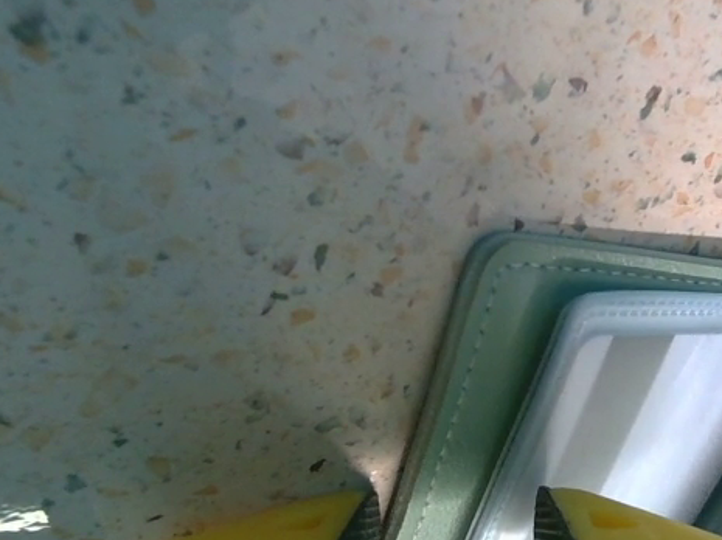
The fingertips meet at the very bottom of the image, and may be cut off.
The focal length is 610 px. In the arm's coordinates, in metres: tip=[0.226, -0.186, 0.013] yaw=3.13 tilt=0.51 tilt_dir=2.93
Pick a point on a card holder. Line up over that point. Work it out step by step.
Card holder: at (455, 390)
Going straight down, the gripper lands at: (455, 517)
Offset right in the picture ≈ 0.001 m
Offset up in the picture ≈ 0.024 m
Picture right, in the arm's axes = (cos(yaw), sin(yaw)) = (cos(3.13), sin(3.13)) = (-1.000, 0.012)
Picture up, in the arm's axes = (-sin(yaw), cos(yaw)) = (-0.012, -1.000)
Move = offset right * picture right + offset up * picture up = 0.001 * (-1.000, 0.012) + 0.024 * (-0.012, -1.000) = (-0.001, -0.024) m
Target = tip + move = (0.226, -0.186) + (-0.001, -0.024) = (0.225, -0.210) m
Length of the move = sqrt((-0.001)^2 + (-0.024)^2) = 0.024 m
Lined up already (within 0.02 m)? 0.024 >= 0.02, so no
